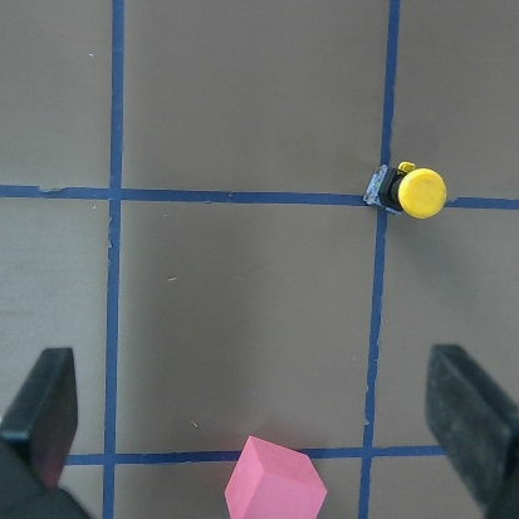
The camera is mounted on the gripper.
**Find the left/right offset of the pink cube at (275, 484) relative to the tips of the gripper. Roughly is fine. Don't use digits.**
right by four centimetres

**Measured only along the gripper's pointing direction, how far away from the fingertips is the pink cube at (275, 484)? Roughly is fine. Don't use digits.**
twenty-seven centimetres

